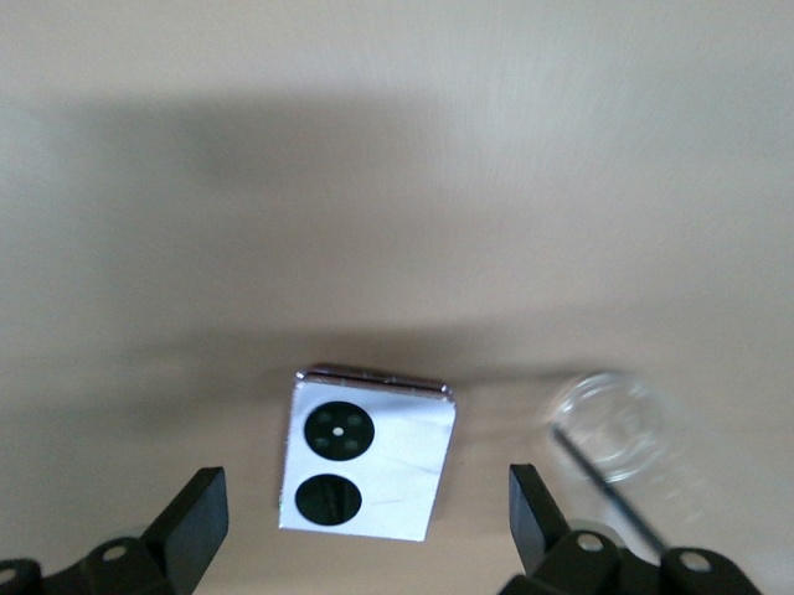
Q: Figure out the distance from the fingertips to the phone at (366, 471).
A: The phone at (366, 471) is 79 mm away.
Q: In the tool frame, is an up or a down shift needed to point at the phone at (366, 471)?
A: Shift down.
